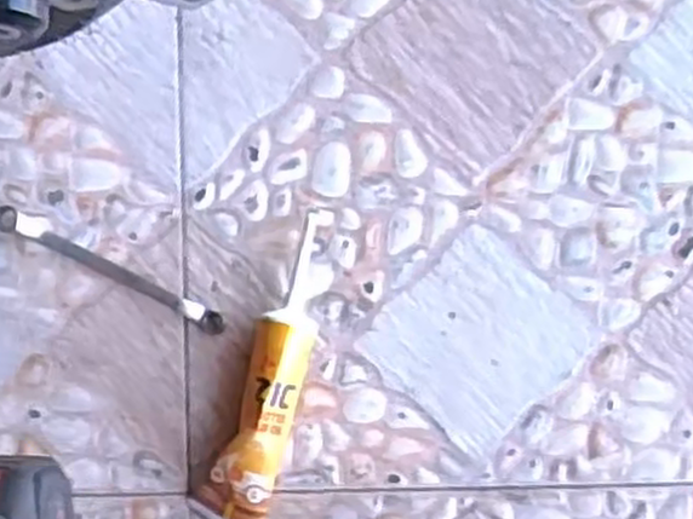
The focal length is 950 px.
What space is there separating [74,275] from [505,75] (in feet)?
1.065

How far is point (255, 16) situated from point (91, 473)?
0.335m

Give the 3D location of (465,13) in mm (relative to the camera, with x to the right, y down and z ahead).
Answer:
(79, -164, 681)

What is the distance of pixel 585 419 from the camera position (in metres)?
0.675

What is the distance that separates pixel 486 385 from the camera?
66.9 centimetres

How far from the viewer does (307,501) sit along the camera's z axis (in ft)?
2.157

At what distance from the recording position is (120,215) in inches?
25.70

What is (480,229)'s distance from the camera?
2.214ft

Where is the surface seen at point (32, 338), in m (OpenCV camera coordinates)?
(-0.220, 0.055, 0.649)

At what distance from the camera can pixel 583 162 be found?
68.5 centimetres

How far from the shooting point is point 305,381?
0.655m

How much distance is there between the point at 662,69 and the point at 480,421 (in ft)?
0.881

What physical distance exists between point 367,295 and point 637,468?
231 millimetres

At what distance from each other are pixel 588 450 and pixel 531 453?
41 millimetres

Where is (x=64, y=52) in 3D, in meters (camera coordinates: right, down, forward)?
(-0.192, -0.139, 0.657)

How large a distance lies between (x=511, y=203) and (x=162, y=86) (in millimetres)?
253

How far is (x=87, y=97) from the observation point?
65.6cm

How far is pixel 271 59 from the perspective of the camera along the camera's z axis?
0.670 meters
